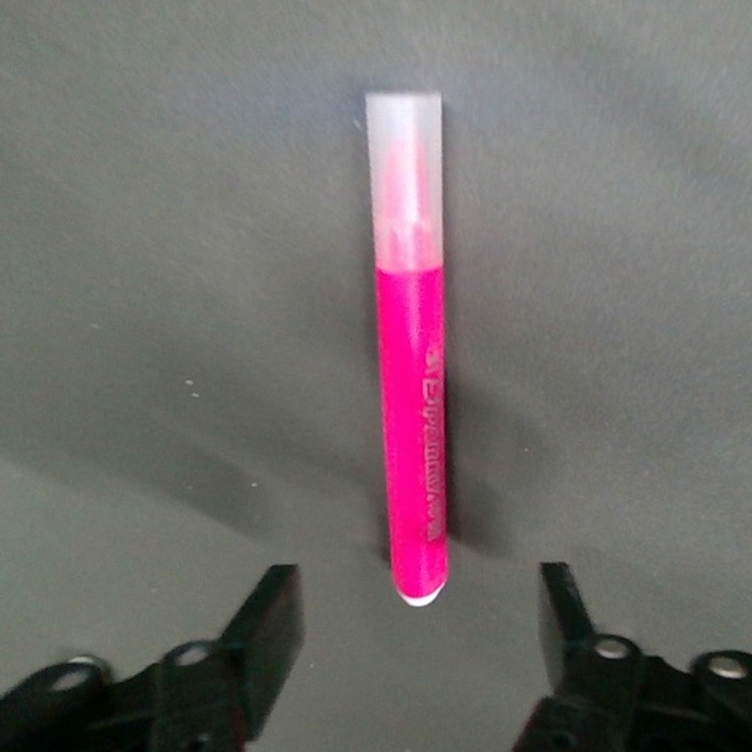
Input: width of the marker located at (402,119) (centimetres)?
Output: I'd estimate 1.5 cm.
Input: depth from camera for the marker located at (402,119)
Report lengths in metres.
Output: 0.119 m.
